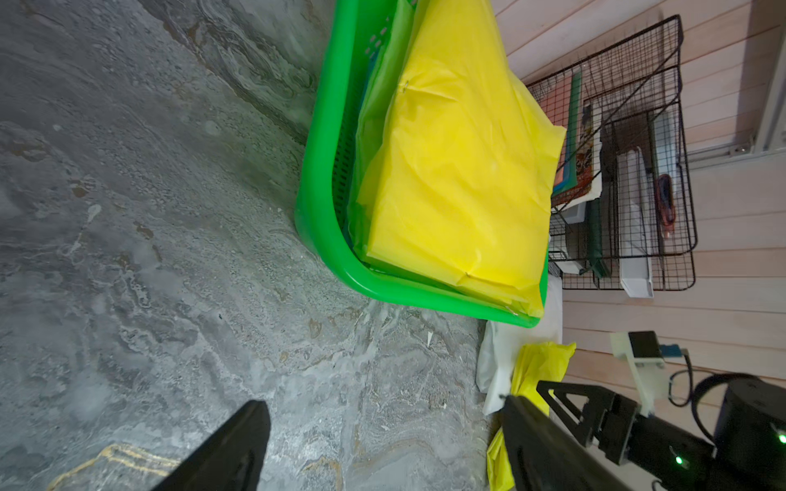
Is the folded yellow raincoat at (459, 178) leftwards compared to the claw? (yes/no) no
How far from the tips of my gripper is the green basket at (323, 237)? 84 millimetres
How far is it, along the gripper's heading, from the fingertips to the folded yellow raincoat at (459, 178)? 180 millimetres
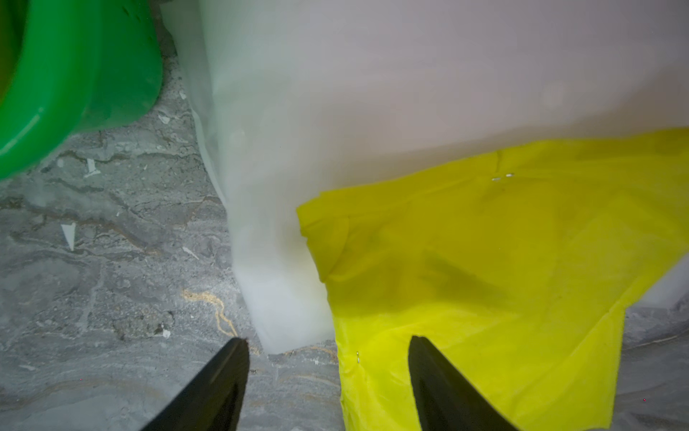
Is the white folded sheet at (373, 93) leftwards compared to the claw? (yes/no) no
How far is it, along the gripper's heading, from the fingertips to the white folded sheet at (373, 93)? 62 millimetres
